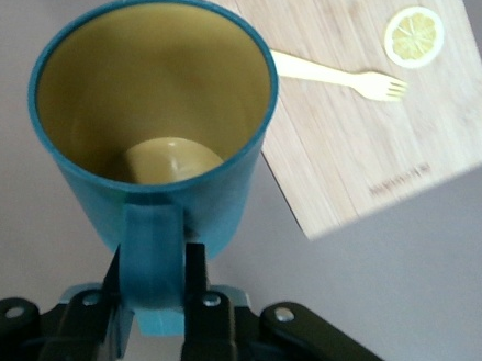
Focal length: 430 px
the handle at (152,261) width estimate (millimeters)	18
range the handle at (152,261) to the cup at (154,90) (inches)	4
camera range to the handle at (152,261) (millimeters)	118
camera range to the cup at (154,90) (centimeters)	20
